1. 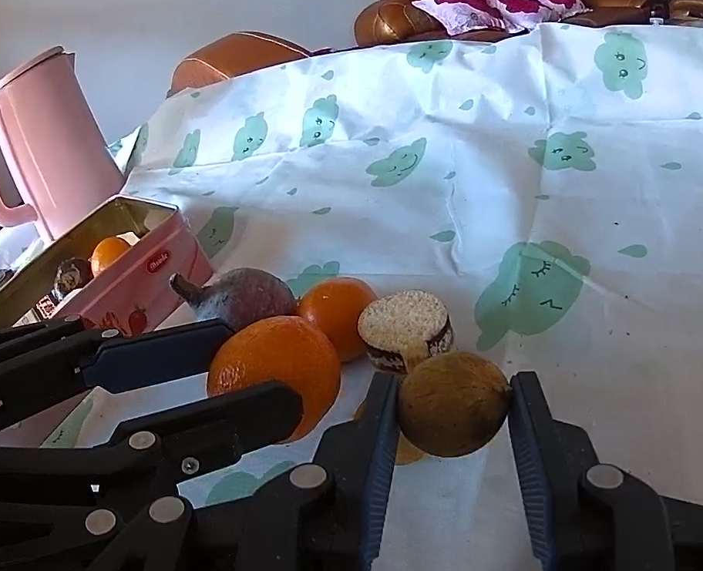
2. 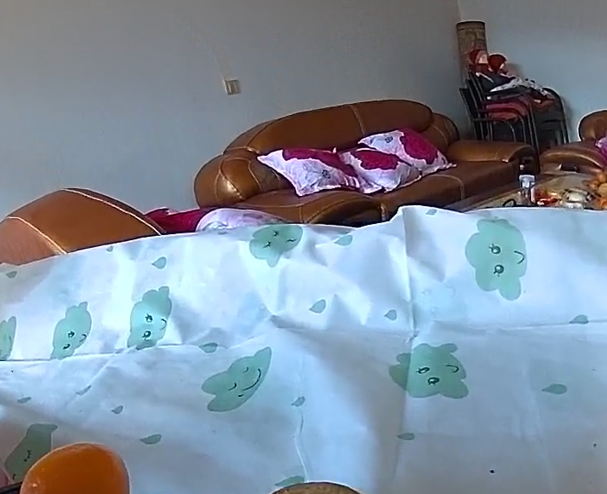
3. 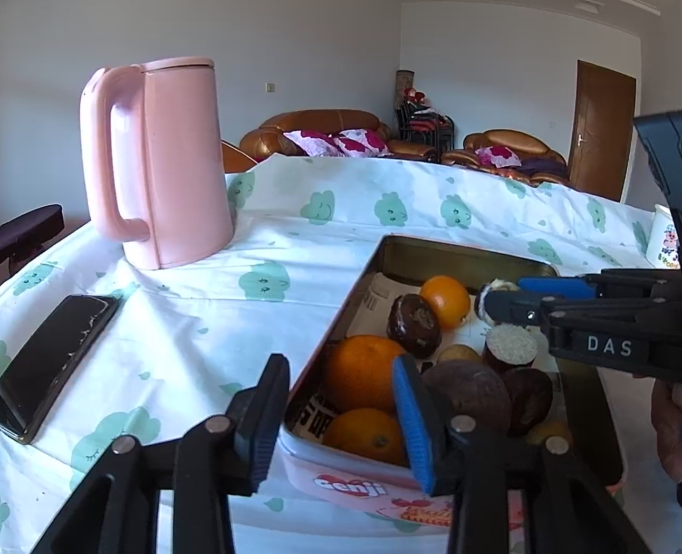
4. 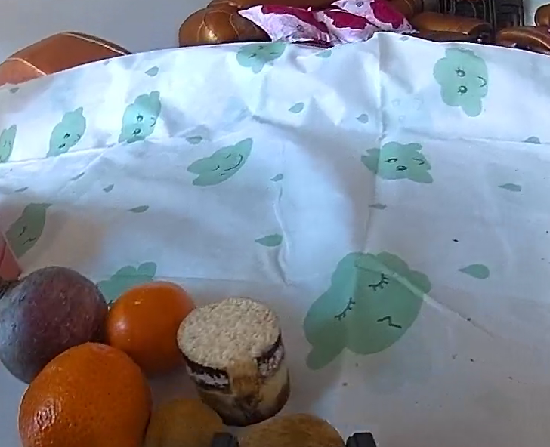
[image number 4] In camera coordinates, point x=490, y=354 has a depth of 0.151m.
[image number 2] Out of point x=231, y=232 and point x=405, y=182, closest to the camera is point x=231, y=232.
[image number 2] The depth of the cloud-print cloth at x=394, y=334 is 0.350m.
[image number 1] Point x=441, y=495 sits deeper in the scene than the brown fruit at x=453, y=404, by 0.033m.
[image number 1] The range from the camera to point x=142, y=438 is 0.102m.
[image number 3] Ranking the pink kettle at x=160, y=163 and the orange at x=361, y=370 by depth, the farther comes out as the pink kettle.
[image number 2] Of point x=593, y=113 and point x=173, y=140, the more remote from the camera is point x=593, y=113.
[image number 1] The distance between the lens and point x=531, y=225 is 0.217m.
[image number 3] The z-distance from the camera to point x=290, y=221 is 0.383m.
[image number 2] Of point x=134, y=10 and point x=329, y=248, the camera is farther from point x=134, y=10.
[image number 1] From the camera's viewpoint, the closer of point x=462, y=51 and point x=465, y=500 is point x=465, y=500.
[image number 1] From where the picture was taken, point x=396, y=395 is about 0.113m away.
